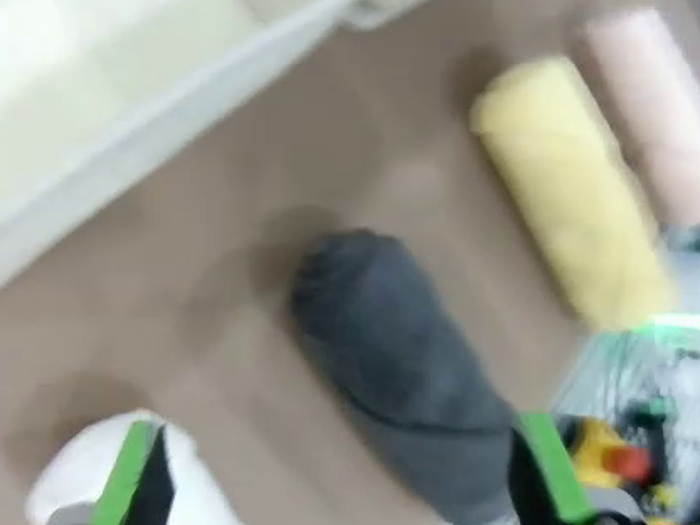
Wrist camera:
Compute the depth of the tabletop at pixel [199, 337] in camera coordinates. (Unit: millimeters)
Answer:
327 millimeters
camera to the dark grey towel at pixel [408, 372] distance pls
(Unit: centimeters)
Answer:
30.9 centimeters
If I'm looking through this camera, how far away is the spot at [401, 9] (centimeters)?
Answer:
41.3 centimeters
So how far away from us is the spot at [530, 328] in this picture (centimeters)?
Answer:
46.0 centimeters
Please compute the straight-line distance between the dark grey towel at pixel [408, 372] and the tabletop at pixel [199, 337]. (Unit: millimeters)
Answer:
115 millimeters
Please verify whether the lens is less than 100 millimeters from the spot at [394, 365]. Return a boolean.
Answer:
False
